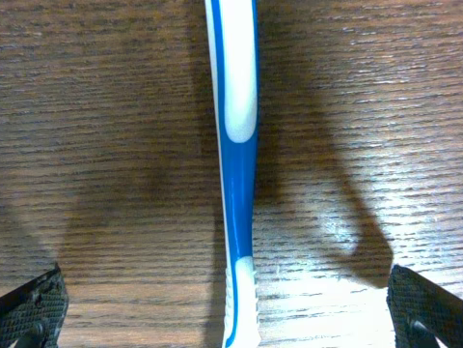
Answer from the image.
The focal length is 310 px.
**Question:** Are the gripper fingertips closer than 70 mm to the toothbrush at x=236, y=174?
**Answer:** Yes.

